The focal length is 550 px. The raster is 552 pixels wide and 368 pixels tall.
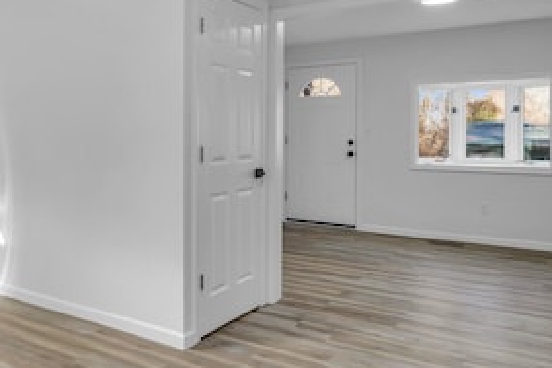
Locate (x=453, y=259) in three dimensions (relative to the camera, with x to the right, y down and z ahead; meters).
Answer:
(1.55, 0.66, 5.73)

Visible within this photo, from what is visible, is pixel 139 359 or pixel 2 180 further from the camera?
pixel 2 180

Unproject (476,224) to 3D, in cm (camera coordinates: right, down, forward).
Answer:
(203, 39, 659)

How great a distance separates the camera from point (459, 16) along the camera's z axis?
5.76 metres

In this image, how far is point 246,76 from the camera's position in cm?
358

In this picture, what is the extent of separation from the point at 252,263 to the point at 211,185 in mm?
760

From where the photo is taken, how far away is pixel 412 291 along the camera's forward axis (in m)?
4.57

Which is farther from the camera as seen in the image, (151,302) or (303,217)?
(303,217)

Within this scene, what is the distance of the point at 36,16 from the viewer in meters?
3.43

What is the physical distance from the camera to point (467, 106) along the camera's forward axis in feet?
22.0

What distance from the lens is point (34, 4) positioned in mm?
3430

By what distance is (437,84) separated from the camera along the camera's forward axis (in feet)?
21.8

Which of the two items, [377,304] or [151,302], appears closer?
[151,302]

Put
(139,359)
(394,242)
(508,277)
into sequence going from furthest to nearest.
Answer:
(394,242) → (508,277) → (139,359)

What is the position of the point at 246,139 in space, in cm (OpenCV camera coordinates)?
(-21, -30, 362)

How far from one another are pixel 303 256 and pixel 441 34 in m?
2.99

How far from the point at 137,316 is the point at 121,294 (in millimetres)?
164

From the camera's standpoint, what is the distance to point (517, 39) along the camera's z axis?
6.26 m

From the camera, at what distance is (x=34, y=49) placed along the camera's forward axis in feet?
11.4

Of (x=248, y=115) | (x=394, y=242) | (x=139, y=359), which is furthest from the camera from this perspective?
(x=394, y=242)

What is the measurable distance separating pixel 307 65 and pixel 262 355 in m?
4.76

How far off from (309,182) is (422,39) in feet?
7.02

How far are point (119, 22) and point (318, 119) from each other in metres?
4.33
